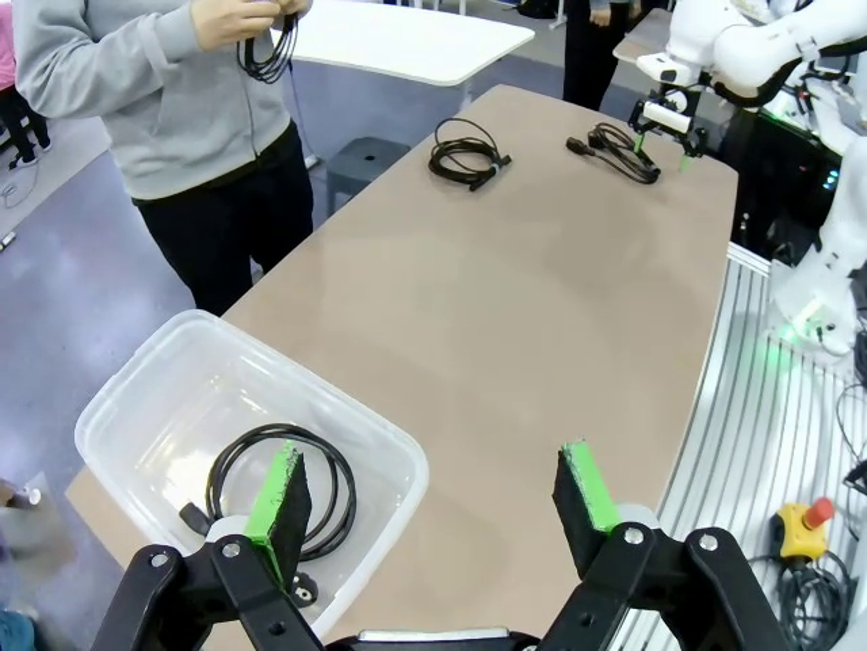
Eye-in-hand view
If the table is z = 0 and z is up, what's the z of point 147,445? 2.6 centimeters
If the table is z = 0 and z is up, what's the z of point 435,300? 0.0 centimeters
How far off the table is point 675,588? 39.5 centimeters
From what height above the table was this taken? 49.9 centimeters
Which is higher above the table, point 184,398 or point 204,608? point 204,608
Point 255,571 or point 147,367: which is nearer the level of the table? point 147,367
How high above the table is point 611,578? 40.7 centimeters
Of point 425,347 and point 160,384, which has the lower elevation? point 425,347
